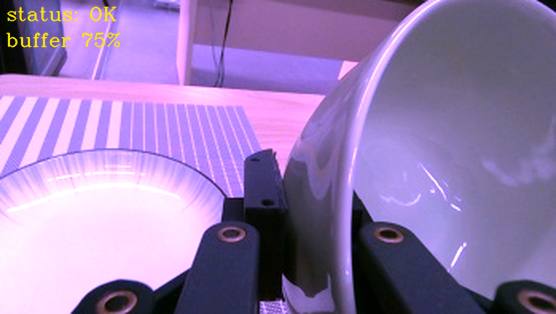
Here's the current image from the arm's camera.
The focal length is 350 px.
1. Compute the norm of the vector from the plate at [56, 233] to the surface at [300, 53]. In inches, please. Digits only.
63.9
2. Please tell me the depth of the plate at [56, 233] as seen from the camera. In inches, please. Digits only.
9.2
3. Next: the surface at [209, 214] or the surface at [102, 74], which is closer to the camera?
surface at [209, 214]
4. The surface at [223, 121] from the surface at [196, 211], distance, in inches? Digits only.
6.8
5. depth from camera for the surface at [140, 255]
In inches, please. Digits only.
9.4
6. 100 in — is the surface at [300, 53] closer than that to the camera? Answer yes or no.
Yes
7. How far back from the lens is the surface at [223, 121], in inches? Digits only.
16.6
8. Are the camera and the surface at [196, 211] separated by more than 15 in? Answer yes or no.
No
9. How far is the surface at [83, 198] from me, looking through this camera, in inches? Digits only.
10.3
